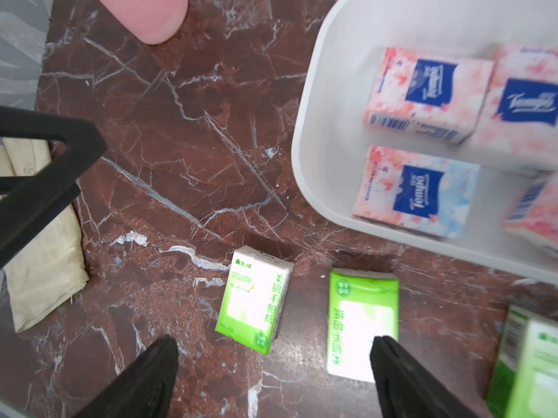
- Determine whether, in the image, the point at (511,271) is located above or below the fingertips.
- Above
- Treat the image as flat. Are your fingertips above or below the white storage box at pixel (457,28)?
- Below
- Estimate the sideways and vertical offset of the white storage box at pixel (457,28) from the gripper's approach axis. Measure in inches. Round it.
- Right: 5 in and up: 5 in
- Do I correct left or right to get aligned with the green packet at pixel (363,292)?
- Right
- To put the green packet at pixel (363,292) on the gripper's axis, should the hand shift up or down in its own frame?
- Down
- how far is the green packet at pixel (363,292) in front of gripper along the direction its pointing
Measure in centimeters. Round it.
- Approximately 7 cm
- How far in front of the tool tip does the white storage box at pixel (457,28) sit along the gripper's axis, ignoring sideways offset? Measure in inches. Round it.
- Approximately 6 in
